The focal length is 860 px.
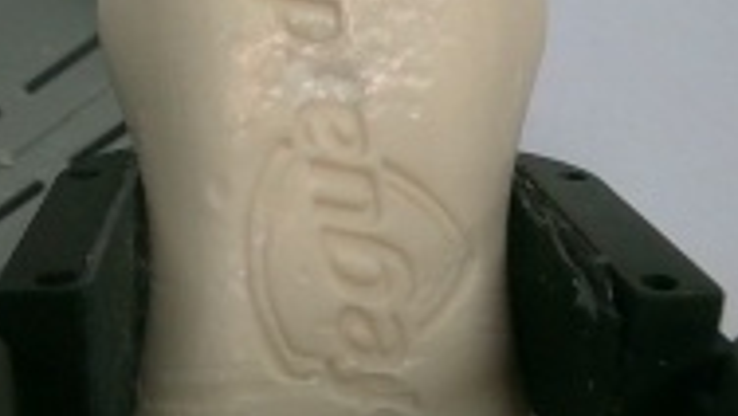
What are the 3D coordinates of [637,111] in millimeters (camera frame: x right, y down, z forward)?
(62, -22, 208)

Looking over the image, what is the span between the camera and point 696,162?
207 millimetres

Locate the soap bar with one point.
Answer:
(327, 300)

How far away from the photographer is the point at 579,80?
0.207 meters

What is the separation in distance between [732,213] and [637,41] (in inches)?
1.80

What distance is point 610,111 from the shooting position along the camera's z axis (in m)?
0.206

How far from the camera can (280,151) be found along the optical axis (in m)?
0.083

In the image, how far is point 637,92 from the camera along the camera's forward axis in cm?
20.9

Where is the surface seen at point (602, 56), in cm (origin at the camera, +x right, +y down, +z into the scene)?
(5.4, -3.5, 20.9)

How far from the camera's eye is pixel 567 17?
0.210 m

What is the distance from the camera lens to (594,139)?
20.3 centimetres

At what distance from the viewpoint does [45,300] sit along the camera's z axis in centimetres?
7.0
